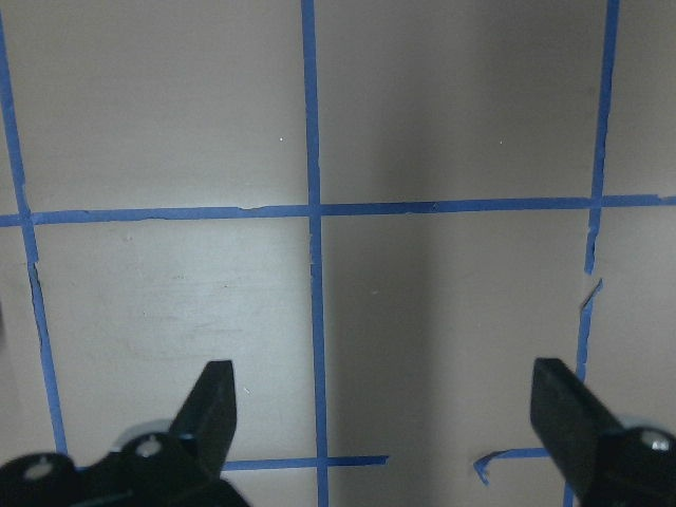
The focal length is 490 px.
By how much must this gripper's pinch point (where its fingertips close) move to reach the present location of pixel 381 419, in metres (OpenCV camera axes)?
(0.021, 0.117, 0.299)

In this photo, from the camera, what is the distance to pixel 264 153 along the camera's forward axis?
40.5 cm

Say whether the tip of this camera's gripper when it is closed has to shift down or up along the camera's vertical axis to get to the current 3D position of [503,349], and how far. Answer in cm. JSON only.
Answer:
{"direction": "down", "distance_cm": 4.9}

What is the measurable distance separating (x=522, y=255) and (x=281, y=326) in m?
0.219

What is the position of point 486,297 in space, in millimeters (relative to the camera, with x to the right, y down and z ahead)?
(123, 40, 436)

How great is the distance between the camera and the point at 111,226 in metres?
0.414

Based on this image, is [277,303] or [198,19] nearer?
[198,19]

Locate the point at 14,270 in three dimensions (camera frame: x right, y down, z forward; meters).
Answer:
(-0.283, 0.016, 0.419)

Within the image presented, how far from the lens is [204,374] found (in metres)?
0.134

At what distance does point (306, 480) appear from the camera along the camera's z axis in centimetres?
47.0

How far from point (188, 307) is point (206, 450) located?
33.2cm

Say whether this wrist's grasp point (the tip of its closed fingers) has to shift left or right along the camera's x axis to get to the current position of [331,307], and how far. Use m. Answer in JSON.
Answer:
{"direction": "left", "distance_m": 0.025}

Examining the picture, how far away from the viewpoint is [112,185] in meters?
0.407

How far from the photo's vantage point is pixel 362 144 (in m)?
0.406

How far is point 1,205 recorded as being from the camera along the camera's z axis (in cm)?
40.7

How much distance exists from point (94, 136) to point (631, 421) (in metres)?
0.540

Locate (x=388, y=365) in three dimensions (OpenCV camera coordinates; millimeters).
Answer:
(38, 103, 447)

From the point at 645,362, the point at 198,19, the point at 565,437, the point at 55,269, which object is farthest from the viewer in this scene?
the point at 645,362

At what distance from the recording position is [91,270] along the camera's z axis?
1.382 feet

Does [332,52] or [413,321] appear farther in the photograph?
[413,321]

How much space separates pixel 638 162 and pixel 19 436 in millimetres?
600

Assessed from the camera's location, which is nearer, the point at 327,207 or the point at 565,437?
the point at 565,437

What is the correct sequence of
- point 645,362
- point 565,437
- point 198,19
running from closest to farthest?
point 565,437, point 198,19, point 645,362

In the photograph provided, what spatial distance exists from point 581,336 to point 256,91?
354 millimetres

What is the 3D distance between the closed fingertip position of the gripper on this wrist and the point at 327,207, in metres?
0.269

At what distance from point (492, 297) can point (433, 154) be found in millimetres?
136

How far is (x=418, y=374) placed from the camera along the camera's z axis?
0.450 metres
